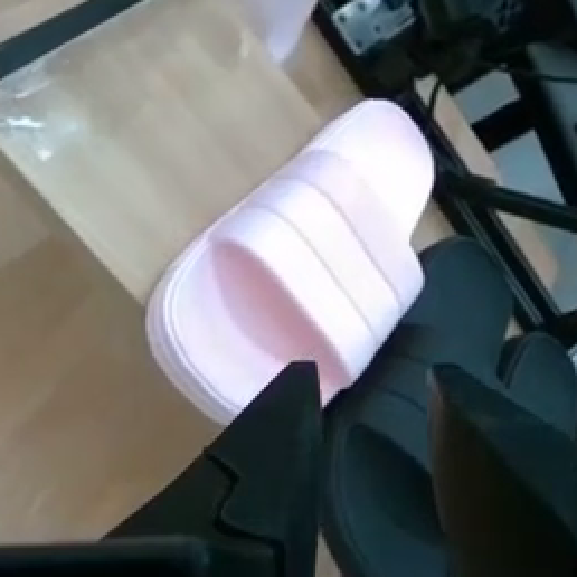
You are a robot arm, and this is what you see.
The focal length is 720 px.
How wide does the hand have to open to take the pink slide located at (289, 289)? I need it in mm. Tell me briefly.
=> Best guess: 91 mm.
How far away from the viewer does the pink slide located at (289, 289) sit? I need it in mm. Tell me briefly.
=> Around 311 mm.
